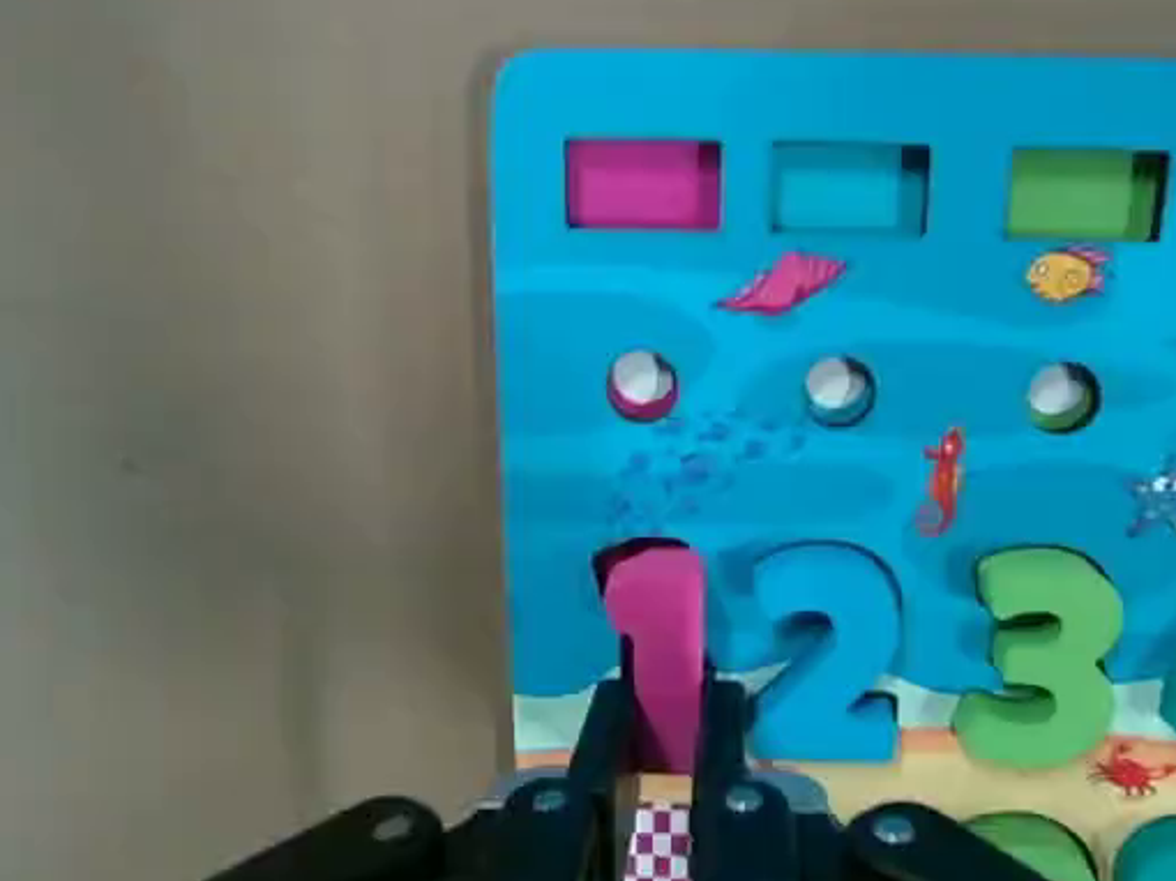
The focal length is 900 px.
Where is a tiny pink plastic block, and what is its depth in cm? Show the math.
Pixel: (628, 183)
Edges: (568, 185), (720, 185)
Apparent span = 720 - 568 = 152 px
Actual span ≈ 2.5 cm
Distance = focal length * actual span / apparent span = 900 * 2.5 / 152 = 14.8 cm
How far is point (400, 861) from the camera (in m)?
0.100
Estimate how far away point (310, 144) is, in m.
0.147
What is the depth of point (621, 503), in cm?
15.5
